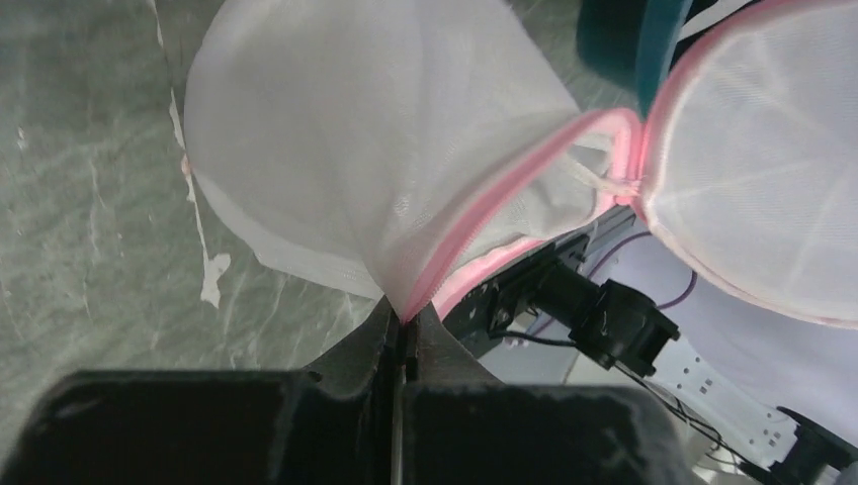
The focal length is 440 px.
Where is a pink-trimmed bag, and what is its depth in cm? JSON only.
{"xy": [401, 156], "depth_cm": 14.0}
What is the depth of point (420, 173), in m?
0.14
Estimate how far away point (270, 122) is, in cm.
15.8
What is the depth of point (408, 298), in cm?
12.3
